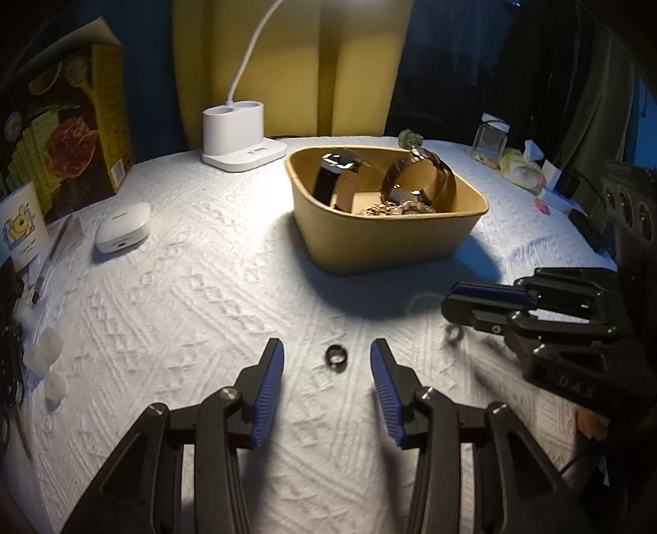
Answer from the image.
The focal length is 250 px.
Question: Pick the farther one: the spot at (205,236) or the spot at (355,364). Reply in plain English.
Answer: My answer is the spot at (205,236).

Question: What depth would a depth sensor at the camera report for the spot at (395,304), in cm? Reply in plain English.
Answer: Depth: 17 cm.

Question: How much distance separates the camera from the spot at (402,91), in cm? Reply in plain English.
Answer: 42 cm or so.

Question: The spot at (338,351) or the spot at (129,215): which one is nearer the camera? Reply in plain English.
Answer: The spot at (338,351), it seems.

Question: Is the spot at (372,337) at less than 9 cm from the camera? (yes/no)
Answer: No

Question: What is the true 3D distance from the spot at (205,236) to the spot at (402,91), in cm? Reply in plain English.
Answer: Straight line: 51 cm.

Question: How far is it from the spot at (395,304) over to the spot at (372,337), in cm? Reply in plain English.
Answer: Approximately 3 cm.

